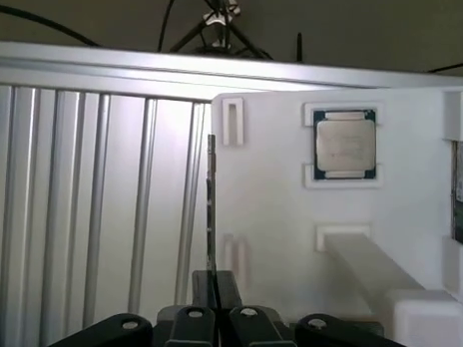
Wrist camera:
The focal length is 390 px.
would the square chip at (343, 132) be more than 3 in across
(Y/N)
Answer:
N
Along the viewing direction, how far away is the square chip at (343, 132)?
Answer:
29.2 cm
